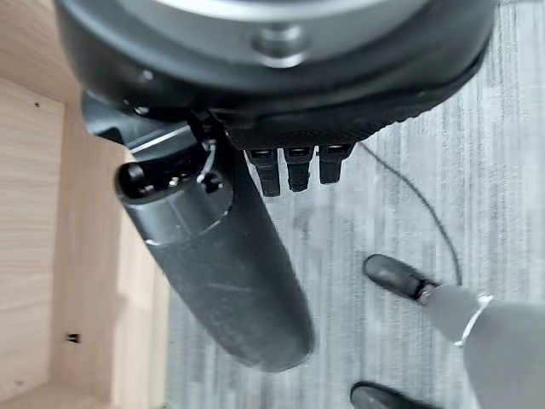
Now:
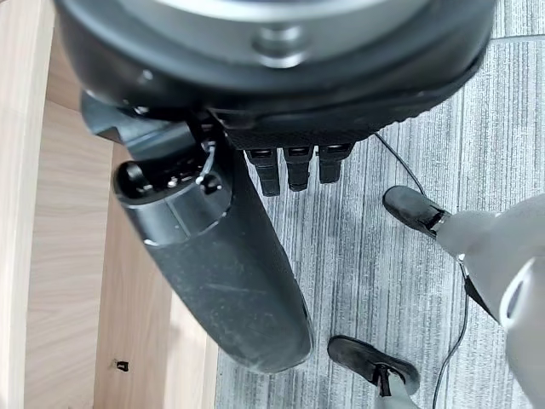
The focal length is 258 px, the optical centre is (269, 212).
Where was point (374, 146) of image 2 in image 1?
hidden
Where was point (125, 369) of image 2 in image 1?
[76, 341]
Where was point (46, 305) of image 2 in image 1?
out of view
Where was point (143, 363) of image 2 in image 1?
[93, 334]
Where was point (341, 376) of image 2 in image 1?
hidden
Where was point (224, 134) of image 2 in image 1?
on the gripper
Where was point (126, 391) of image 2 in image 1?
[77, 363]
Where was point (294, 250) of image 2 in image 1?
hidden
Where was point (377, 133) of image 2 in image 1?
hidden
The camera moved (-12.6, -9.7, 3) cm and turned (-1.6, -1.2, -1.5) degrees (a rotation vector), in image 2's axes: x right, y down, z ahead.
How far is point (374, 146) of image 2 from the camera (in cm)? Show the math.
Match in image 1: hidden, so can't triangulate
Estimated depth ≈ 59.2 cm
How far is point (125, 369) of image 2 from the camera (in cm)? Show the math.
Match in image 1: (76, 341)
Lens distortion: small
Corrected for the turn = (76, 341) rotated by (1.6, 1.2, 1.5) degrees = (84, 325)
Parallax in y = 325 - 369 = -44 px
Pixels from centre = 325 - 212 = 113 px
Depth = (focal length × move down - pixels from centre × move ahead) / parallax = (258 × (-9.7) - 113 × 3) / (-44) = (-2502.6 - 339) / (-44) = -2841.6 / (-44) = 64.6 cm
